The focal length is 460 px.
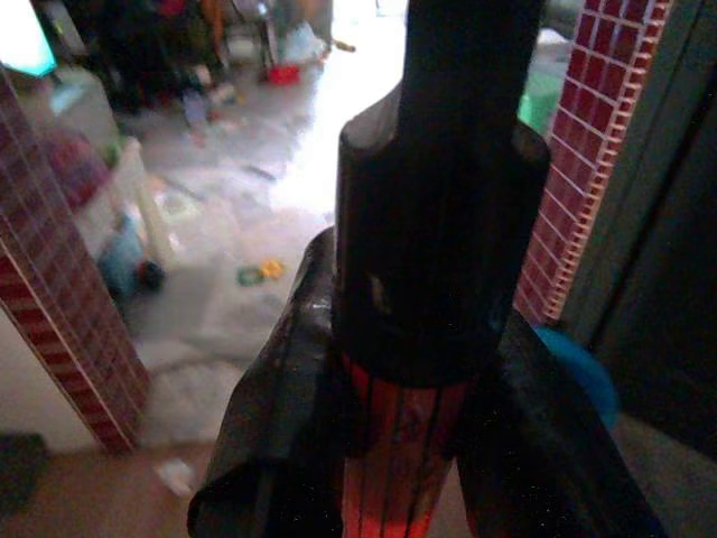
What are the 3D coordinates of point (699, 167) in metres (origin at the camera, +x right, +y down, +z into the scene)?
(0.475, -0.143, 0.643)

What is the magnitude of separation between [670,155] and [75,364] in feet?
3.21

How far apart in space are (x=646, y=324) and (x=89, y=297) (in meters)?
1.00

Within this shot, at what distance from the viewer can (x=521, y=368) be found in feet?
0.22

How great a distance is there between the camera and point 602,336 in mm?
892

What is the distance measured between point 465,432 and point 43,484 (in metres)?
1.10

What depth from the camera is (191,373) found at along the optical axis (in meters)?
1.08

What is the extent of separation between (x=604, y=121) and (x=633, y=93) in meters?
0.06

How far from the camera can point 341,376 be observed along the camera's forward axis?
67 millimetres

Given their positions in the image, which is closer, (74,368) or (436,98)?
(436,98)

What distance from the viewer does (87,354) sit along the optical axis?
30.75 inches

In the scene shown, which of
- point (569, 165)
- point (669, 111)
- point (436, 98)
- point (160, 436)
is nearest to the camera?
point (436, 98)

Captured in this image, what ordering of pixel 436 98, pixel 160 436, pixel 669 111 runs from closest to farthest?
pixel 436 98, pixel 669 111, pixel 160 436

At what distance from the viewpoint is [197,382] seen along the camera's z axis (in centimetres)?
105.7

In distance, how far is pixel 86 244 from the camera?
0.89 metres

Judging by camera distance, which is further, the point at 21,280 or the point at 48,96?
the point at 48,96

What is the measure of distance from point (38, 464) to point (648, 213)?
119.1cm

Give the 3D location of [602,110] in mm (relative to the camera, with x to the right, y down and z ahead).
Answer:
(347, -229, 659)

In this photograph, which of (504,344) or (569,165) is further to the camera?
(569,165)

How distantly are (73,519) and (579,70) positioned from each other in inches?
45.68

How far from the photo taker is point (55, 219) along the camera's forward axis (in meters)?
0.72

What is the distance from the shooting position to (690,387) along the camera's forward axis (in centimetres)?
84.4

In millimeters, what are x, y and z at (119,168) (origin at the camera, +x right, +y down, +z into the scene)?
(-562, -232, 1055)
